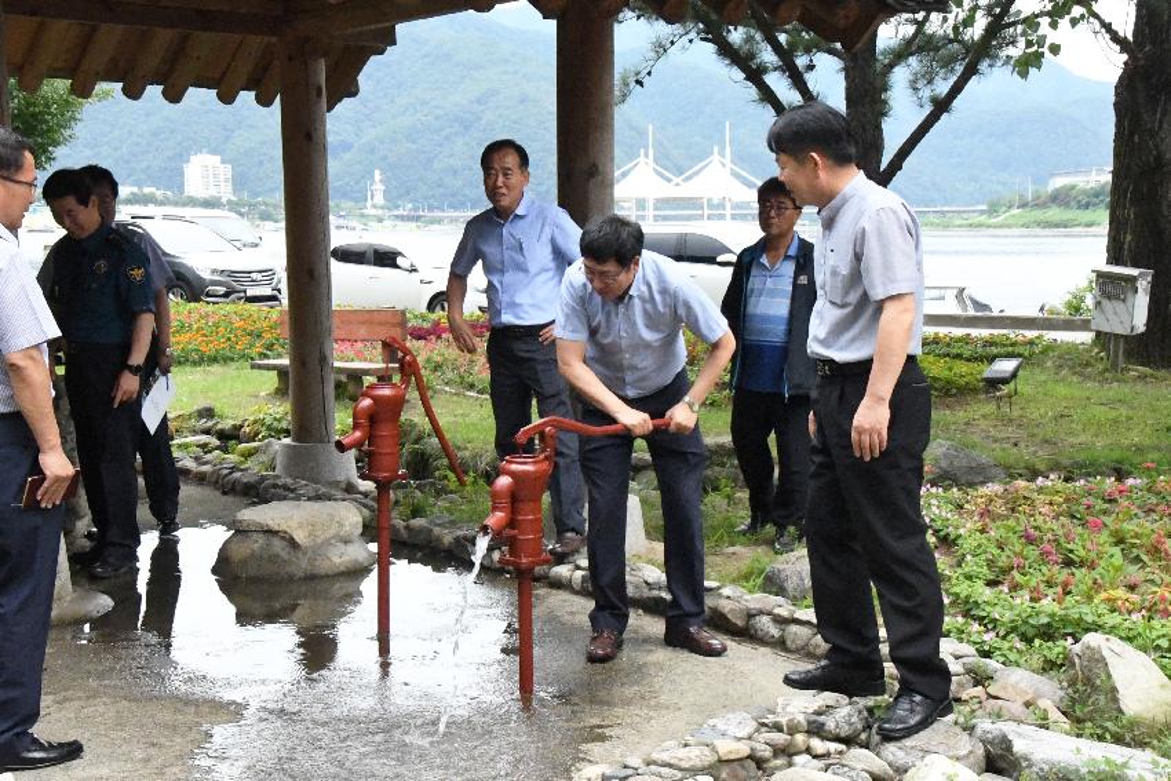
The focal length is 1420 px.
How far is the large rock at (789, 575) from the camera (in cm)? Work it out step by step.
Endpoints: (798, 549), (798, 602)
Actual span ≈ 23.2 cm
Apparent span = 602 − 549 = 53 px
Distance = focal length × actual span ÷ apparent span = 1420 × 23.2 ÷ 53 = 621.6 cm
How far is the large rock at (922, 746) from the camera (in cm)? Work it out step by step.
Endpoints: (874, 751), (984, 748)
Actual span ≈ 33.7 cm
Apparent span = √((984 − 874)² + (751 − 748)²) = 110 px
Distance = focal length × actual span ÷ apparent span = 1420 × 33.7 ÷ 110 = 435.0 cm
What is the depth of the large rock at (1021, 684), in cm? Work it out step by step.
Endpoints: (989, 682), (1064, 699)
Actual span ≈ 26.7 cm
Apparent span = √((1064 − 989)² + (699 − 682)²) = 77 px
Distance = focal length × actual span ÷ apparent span = 1420 × 26.7 ÷ 77 = 492.4 cm
